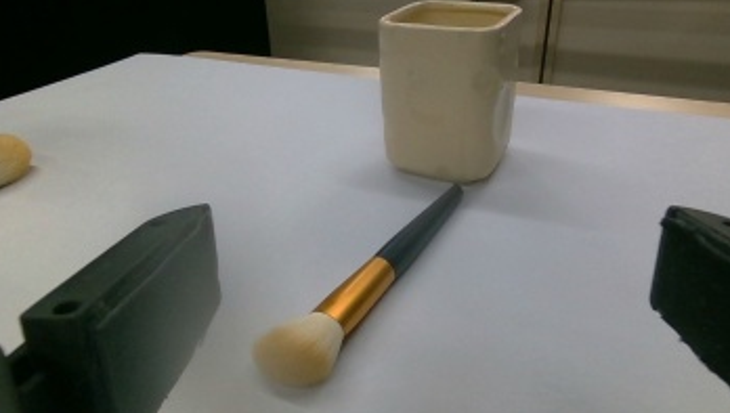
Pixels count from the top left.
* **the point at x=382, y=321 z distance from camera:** 221 millimetres
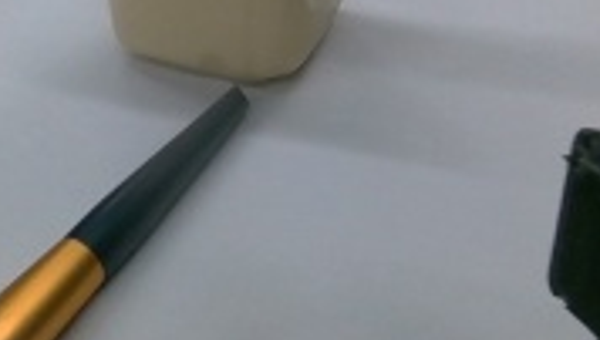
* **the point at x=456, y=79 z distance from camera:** 290 millimetres
